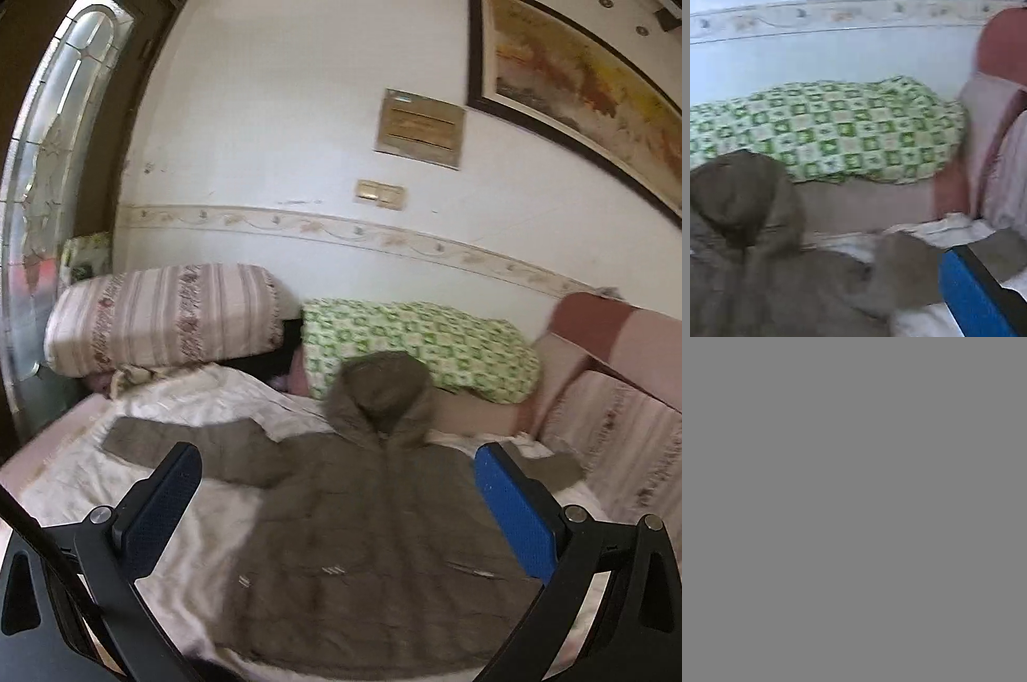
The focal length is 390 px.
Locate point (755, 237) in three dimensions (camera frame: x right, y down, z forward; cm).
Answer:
(-23.1, 16.1, 85.6)

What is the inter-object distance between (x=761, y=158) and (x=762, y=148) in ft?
0.199

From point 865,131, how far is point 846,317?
1.436ft

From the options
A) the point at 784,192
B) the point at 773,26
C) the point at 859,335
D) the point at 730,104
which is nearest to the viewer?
the point at 859,335

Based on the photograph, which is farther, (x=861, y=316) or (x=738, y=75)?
(x=738, y=75)

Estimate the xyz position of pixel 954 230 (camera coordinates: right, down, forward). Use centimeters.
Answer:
(24.5, 15.6, 95.1)

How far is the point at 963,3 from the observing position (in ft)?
3.770

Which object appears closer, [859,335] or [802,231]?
[859,335]

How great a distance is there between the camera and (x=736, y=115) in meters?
0.910

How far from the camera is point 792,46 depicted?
44.12 inches

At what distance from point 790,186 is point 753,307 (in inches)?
11.11

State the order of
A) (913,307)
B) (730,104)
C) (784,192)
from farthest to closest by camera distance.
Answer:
(730,104) > (784,192) > (913,307)

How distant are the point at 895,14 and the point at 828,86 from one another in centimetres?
35.5

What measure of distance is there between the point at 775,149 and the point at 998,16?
80.8 centimetres

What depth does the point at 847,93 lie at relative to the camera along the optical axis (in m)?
0.967

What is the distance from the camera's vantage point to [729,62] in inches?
43.64

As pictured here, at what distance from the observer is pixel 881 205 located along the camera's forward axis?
0.972m

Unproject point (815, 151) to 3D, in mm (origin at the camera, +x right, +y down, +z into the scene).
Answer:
(-96, -37, 865)

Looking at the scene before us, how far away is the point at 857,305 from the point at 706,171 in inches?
17.37

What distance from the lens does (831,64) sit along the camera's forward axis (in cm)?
115.4

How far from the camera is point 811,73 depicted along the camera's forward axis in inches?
45.40

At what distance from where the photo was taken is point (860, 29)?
1134 mm

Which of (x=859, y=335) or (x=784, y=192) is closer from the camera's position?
(x=859, y=335)
